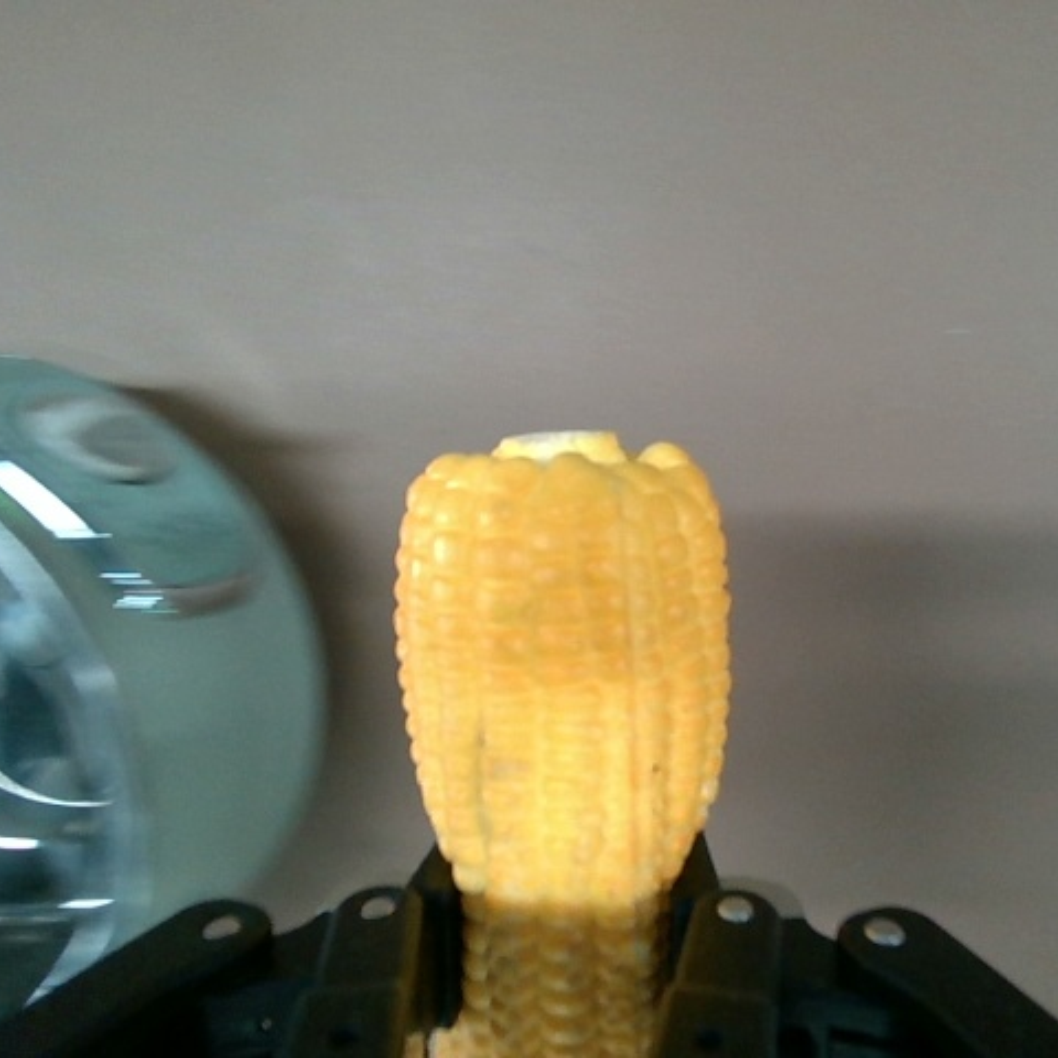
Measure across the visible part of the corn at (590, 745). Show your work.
Actual size ≈ 4.5 cm
Edge pixels: (413, 745), (721, 745)
Apparent size = 721 − 413 = 308 px
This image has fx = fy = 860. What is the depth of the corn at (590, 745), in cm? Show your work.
Distance = focal length × actual size / apparent size = 860 × 4.5 / 308 = 12.6 cm
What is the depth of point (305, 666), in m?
0.32
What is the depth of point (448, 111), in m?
0.33
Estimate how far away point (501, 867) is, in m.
0.12
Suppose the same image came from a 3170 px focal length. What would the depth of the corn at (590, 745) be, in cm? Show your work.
Distance = focal length × actual size / apparent size = 3170 × 4.5 / 308 = 46.3 cm
